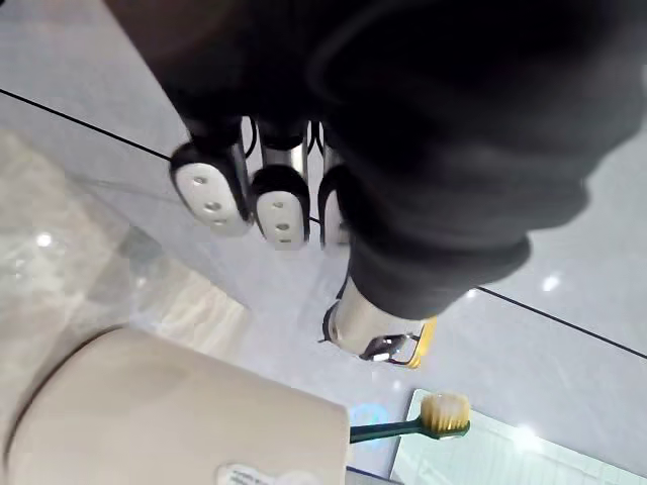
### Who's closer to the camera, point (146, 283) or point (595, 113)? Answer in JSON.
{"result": "point (595, 113)"}

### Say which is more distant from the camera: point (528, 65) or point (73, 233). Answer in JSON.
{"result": "point (73, 233)"}

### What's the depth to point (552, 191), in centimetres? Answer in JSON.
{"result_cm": 6.0}

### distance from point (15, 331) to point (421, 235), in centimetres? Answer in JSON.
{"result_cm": 10.1}

